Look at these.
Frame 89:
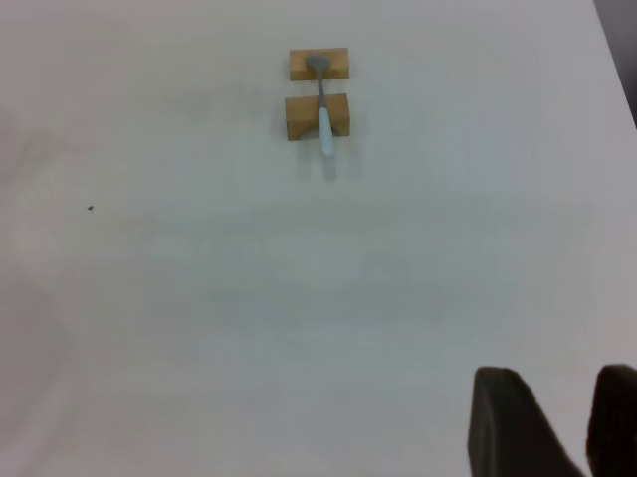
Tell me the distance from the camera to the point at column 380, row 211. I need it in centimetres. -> roughly 53.8 centimetres
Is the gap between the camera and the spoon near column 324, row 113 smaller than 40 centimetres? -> nope
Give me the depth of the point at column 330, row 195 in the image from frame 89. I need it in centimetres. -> roughly 54.7 centimetres
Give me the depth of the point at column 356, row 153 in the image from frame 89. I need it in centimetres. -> roughly 57.0 centimetres
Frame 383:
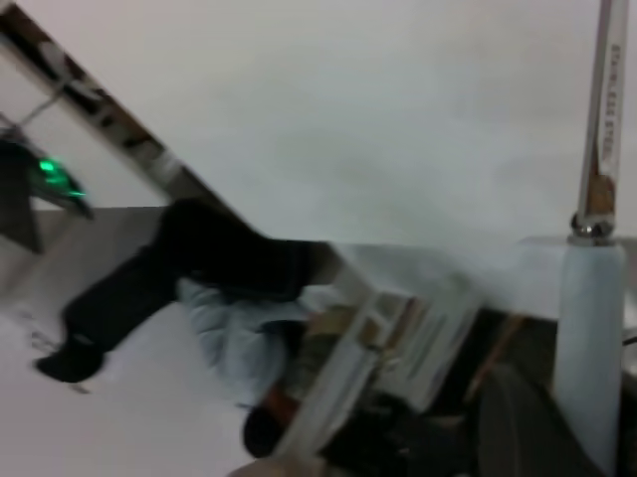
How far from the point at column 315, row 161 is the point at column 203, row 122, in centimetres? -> roughly 14.1 centimetres
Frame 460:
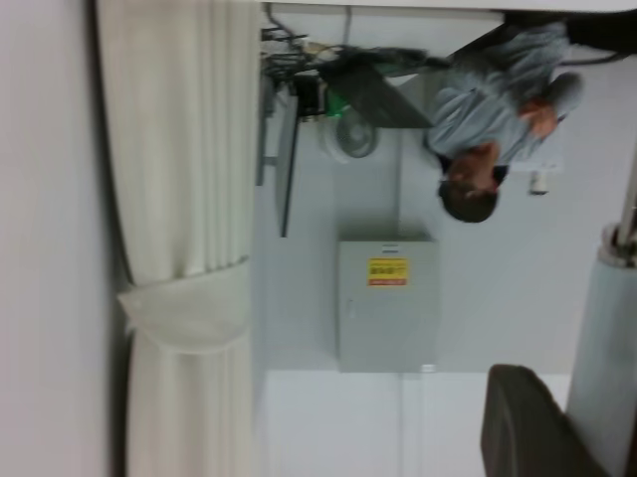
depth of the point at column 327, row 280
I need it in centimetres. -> roughly 314.5 centimetres
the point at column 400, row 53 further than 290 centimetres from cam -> nope
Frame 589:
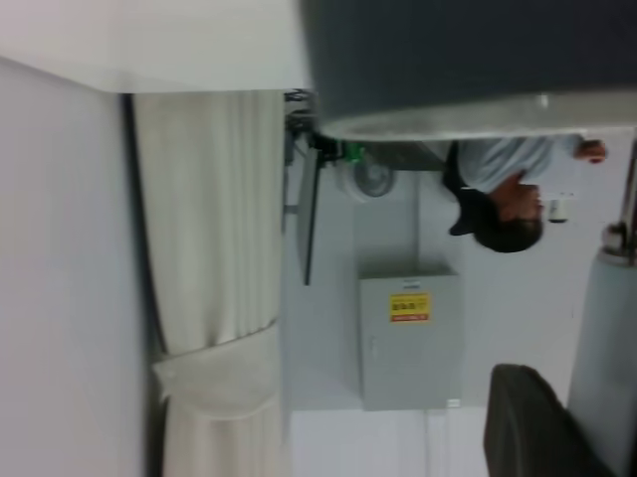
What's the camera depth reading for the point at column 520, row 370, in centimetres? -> roughly 12.0 centimetres
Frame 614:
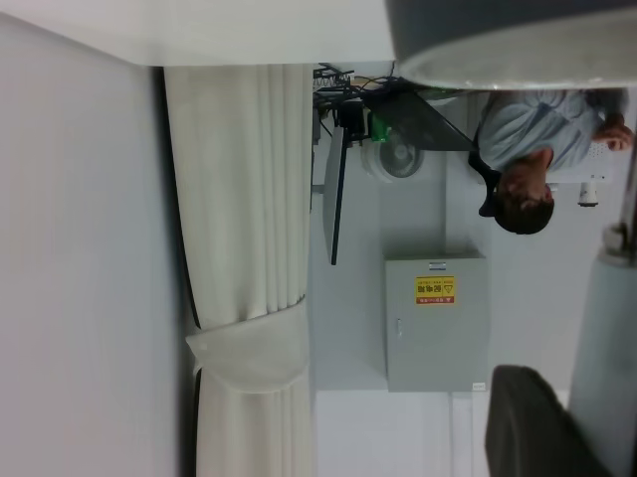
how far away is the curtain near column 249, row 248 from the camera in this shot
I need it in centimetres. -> roughly 76.5 centimetres
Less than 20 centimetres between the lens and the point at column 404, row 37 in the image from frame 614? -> yep
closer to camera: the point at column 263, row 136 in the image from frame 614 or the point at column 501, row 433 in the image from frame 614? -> the point at column 501, row 433 in the image from frame 614
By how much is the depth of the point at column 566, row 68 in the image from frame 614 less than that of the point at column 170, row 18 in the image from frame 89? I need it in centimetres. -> 54.5 centimetres
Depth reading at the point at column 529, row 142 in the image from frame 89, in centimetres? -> roughly 57.3 centimetres
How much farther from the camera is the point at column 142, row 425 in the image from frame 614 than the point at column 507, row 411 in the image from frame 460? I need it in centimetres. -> 57.8 centimetres
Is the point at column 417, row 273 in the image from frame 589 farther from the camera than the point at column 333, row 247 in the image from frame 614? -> yep
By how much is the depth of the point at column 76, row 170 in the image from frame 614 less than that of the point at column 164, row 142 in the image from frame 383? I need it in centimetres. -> 21.8 centimetres
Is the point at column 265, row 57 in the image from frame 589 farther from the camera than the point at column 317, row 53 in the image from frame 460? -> nope
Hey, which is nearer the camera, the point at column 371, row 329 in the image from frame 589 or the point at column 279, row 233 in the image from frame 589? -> the point at column 279, row 233 in the image from frame 589
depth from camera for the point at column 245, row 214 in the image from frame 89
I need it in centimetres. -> roughly 53.9 centimetres
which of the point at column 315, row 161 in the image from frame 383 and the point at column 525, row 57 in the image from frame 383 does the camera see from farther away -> the point at column 315, row 161 in the image from frame 383
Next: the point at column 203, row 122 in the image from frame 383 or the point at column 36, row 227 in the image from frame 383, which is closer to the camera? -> the point at column 203, row 122 in the image from frame 383
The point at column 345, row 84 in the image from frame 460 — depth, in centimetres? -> roughly 173.9 centimetres
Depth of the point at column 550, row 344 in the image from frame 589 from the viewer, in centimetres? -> roughly 314.4 centimetres
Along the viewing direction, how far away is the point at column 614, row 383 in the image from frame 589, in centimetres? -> roughly 11.2 centimetres
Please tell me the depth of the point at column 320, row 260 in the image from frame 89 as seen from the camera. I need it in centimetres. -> roughly 51.6 centimetres
